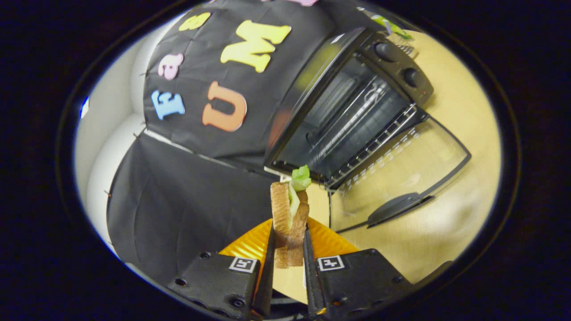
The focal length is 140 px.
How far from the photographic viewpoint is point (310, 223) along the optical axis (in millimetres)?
120

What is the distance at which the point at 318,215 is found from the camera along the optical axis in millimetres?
376

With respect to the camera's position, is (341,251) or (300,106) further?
(300,106)

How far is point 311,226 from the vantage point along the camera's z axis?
0.115m

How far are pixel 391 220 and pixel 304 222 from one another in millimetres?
179

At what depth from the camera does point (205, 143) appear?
79.7 centimetres

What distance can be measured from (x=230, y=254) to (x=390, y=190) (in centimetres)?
25.7

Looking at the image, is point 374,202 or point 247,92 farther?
point 247,92

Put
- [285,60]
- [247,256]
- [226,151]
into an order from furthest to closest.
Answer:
[226,151] > [285,60] > [247,256]

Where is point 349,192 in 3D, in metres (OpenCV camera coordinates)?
(0.139, 0.080, 0.310)

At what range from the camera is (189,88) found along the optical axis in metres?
0.551

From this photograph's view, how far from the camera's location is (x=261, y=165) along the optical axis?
0.877 meters

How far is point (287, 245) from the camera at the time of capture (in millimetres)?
103

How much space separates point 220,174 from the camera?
863mm

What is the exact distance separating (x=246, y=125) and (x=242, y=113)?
83 mm

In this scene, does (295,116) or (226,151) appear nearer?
(295,116)

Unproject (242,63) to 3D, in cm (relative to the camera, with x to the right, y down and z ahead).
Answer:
(-21.9, -52.6, 48.1)

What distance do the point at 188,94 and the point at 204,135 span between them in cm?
32.5

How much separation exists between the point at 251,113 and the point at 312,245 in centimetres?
70.3

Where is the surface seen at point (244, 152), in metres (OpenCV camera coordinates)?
(-0.265, -0.070, 0.817)

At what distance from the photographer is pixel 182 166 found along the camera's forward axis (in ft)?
2.570

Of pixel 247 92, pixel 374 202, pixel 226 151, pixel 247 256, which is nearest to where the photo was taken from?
pixel 247 256

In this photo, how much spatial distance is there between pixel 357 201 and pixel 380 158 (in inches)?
4.55
